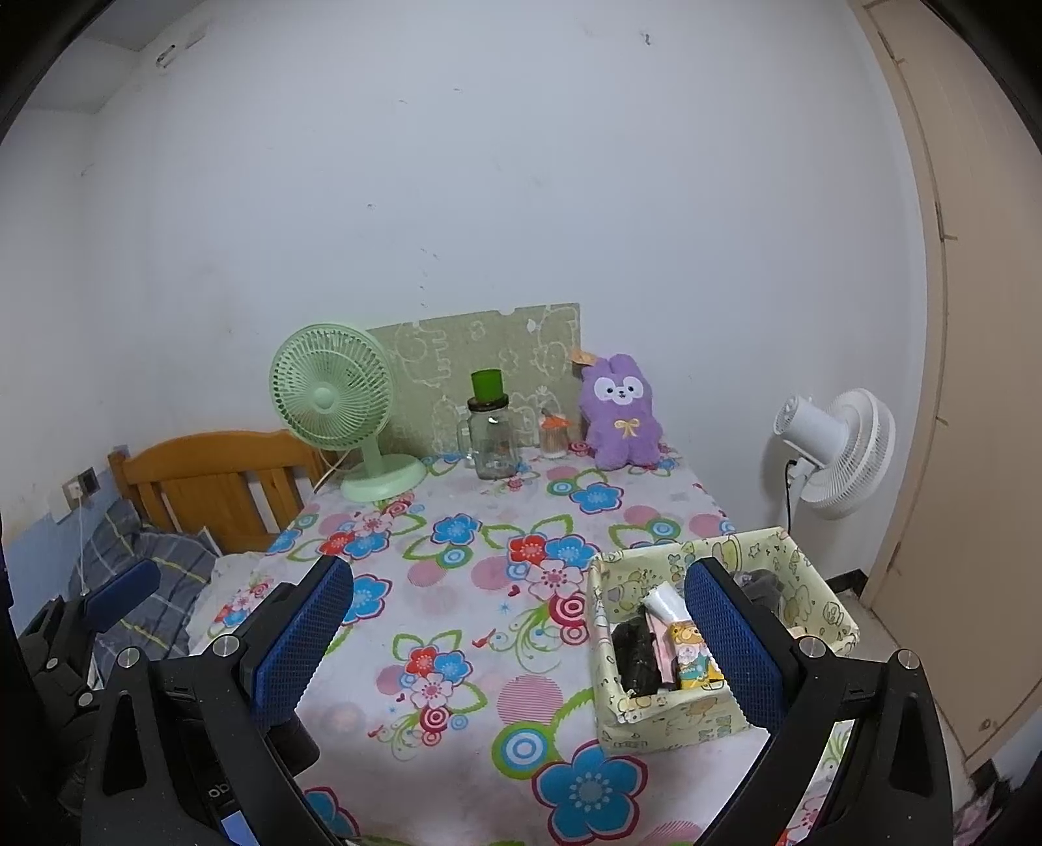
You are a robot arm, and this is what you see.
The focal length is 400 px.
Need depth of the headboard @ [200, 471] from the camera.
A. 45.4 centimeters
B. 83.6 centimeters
B.
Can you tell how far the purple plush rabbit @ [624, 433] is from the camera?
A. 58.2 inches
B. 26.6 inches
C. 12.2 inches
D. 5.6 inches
B.
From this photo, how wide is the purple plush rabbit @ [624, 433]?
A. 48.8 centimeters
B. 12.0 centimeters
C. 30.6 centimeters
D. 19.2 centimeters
B.
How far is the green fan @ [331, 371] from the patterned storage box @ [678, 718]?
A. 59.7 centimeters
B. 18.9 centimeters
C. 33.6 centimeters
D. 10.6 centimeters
A.
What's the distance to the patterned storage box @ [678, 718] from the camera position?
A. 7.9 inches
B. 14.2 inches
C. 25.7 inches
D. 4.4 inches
A.
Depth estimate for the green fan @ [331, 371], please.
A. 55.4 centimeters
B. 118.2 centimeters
A.
